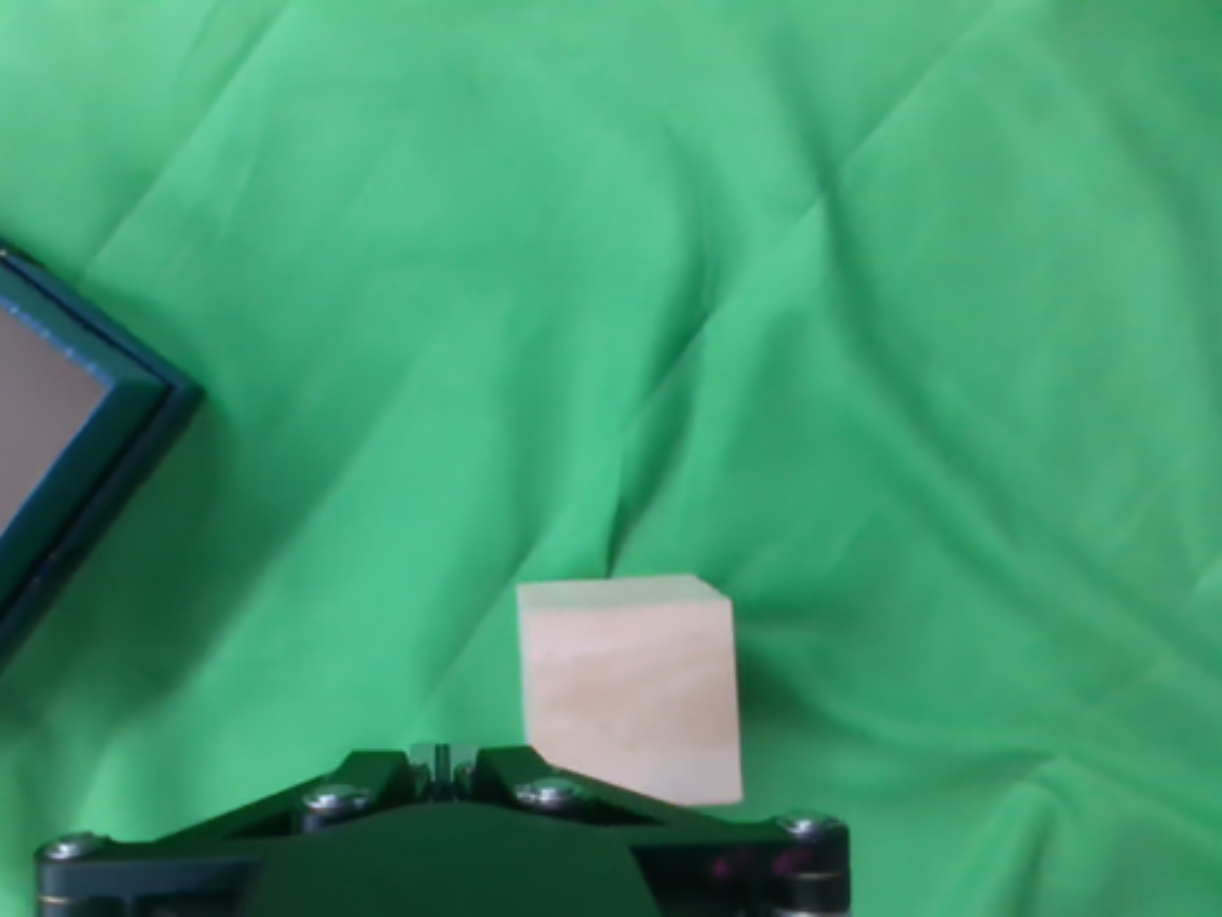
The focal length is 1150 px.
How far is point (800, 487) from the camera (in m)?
0.385
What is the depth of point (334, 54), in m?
0.386
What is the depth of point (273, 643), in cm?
39.1
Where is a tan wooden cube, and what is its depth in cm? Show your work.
Position in the image: (627, 638)
Endpoints: (526, 699), (737, 687)
Apparent size = sqrt((737 - 526)^2 + (699 - 687)^2) = 211 px
Real size ≈ 6.0 cm
Depth = focal length * real size / apparent size = 1150 * 6.0 / 211 = 32.7 cm
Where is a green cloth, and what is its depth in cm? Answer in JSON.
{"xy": [742, 291], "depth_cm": 38.4}
